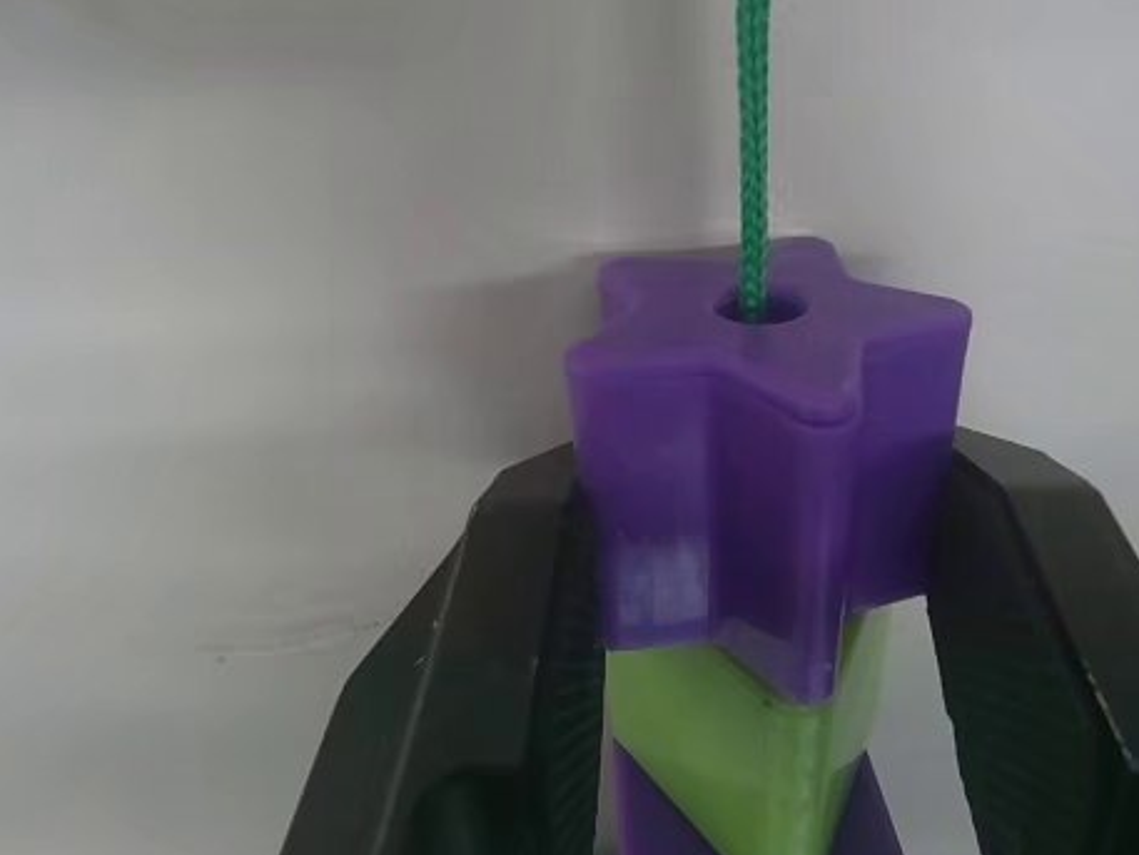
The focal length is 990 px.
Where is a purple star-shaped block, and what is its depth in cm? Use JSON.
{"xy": [763, 462], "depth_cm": 7.7}
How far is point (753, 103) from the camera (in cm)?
8.1
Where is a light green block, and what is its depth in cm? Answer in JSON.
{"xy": [758, 769], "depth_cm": 9.8}
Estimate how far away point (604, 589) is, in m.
0.09
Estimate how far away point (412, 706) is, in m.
0.06
